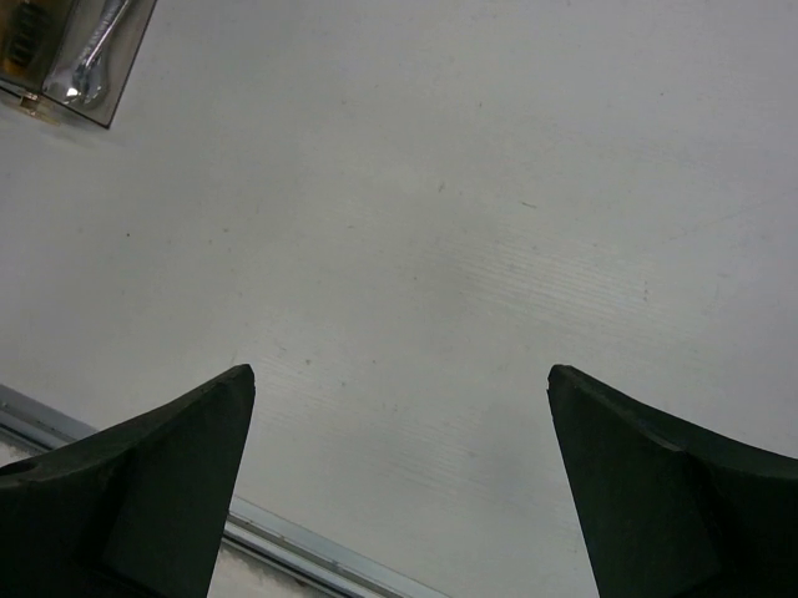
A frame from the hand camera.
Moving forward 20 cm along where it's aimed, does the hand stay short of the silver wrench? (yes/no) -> yes
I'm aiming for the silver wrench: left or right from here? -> left
